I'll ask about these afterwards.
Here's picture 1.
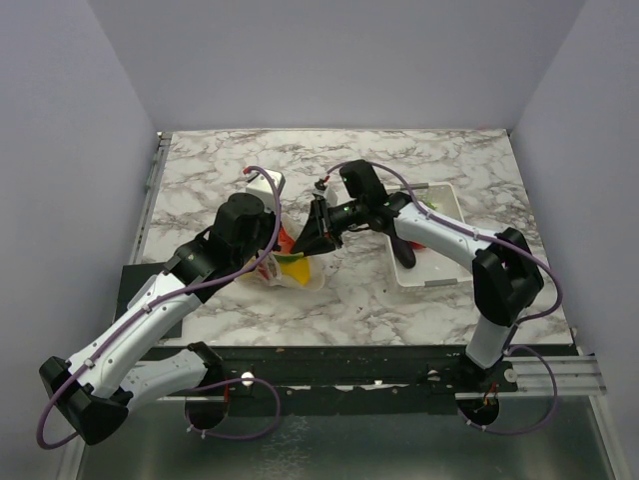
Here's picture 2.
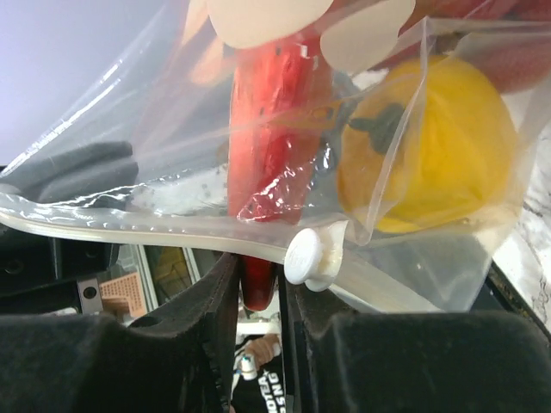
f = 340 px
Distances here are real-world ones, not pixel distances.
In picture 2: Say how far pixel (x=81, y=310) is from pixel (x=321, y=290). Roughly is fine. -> Around 14 centimetres.
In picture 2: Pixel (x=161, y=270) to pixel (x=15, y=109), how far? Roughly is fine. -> Around 159 centimetres.
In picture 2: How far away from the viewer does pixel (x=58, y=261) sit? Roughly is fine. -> Around 15 centimetres.
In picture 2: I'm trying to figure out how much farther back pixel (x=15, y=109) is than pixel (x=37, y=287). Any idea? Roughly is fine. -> Around 40 centimetres.
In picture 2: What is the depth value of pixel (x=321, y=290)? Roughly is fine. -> Around 9 centimetres.
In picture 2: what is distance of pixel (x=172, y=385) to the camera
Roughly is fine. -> Around 5 centimetres.
